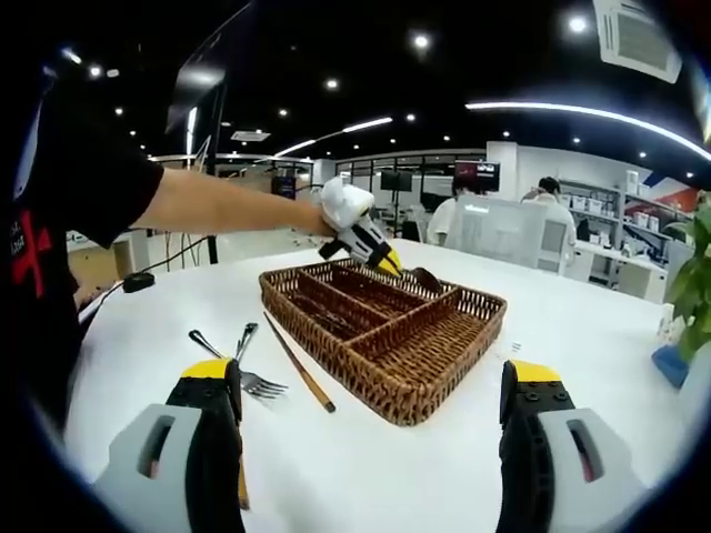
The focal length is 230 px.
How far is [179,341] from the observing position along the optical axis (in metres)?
0.24

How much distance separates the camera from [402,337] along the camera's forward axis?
0.29 metres

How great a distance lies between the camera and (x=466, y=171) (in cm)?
281.7

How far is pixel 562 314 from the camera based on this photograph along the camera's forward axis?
0.37 meters

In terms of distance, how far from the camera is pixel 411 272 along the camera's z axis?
44.4 cm

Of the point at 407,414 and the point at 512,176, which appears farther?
the point at 512,176

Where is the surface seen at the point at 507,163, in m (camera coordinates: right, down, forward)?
(2.942, -1.992, 4.016)

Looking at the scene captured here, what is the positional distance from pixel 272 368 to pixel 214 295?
0.26 metres

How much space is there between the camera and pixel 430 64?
7.645ft

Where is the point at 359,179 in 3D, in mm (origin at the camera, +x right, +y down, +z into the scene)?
(-199, -2004, 5719)

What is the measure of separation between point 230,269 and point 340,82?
377.2 centimetres

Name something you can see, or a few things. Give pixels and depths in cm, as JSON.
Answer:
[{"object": "tray", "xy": [433, 372], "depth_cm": 23.7}, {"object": "wooden-handled utensil", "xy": [314, 388], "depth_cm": 21.1}]

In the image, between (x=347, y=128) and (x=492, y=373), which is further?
(x=347, y=128)

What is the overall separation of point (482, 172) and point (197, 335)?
323.0 cm

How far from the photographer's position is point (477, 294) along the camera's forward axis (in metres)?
0.35

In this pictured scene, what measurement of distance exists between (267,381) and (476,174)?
3.21 metres

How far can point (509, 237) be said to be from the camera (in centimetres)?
85.7

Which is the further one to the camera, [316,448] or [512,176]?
[512,176]
